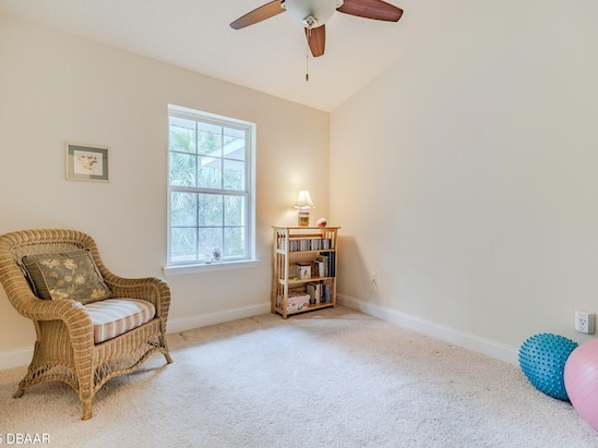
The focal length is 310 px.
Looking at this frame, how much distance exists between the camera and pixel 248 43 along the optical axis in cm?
265

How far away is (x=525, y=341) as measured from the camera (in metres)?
2.02

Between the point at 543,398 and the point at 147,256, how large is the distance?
3.03 meters

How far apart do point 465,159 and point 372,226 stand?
1.17 metres

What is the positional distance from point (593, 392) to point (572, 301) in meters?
0.77

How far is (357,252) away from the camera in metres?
3.59

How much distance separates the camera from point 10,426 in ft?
5.14

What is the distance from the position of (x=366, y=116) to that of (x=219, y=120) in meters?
1.59

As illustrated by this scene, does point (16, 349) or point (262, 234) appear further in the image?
point (262, 234)

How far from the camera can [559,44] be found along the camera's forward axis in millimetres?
2010

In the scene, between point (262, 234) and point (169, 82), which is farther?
point (262, 234)

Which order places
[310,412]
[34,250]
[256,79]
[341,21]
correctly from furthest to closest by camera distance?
1. [256,79]
2. [341,21]
3. [34,250]
4. [310,412]

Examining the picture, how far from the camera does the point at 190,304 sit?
9.65 feet

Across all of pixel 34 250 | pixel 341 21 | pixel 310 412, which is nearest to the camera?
pixel 310 412

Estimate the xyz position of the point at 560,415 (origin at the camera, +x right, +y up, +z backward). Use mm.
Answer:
(1418, -1041, -1598)

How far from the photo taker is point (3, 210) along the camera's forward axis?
2179mm

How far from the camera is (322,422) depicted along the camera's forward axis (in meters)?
1.59

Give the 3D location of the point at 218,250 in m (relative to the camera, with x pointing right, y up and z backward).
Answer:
(-0.81, -0.27, -3.15)

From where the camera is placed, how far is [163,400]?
179 centimetres

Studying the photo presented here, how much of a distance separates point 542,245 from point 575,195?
0.39 metres

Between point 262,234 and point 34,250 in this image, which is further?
point 262,234

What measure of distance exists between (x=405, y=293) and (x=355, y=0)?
2.46m

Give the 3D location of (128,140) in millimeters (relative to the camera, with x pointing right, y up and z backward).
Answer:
(-1417, 699, -2631)
